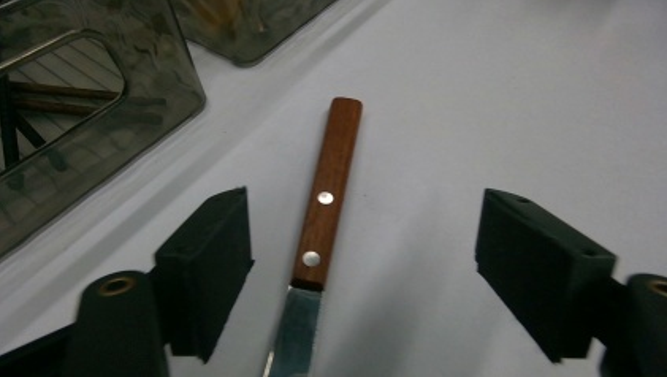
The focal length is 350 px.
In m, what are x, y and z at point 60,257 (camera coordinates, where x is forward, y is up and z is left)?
(0.138, -0.028, 0.110)

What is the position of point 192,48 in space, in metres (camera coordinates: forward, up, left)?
(0.212, 0.087, 0.087)

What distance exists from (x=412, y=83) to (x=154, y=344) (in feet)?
0.602

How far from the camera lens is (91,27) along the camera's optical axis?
0.393 feet

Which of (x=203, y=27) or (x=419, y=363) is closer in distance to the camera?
(x=419, y=363)

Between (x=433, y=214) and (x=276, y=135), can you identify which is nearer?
(x=433, y=214)

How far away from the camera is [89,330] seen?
0.171 ft

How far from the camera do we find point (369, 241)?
0.471 feet

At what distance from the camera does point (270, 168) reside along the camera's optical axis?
16.3 cm

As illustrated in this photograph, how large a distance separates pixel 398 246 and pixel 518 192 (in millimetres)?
64

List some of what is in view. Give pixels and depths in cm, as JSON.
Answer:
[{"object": "knife", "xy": [328, 213], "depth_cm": 14.0}]

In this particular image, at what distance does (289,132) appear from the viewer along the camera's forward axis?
176 millimetres

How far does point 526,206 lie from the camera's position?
8.2 cm

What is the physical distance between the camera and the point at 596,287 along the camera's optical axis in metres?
0.064

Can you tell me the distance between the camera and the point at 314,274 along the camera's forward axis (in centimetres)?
12.6

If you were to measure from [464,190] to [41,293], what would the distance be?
0.178m

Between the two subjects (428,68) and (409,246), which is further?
(428,68)
